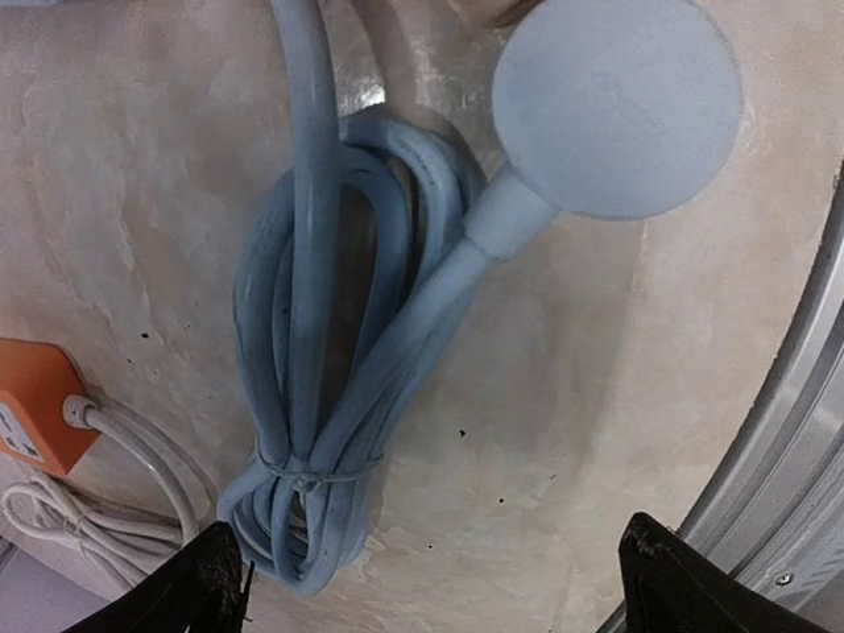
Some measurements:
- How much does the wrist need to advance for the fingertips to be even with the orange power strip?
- about 0.053 m
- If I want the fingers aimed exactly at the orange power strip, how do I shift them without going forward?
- 0.152 m left, 0.005 m up
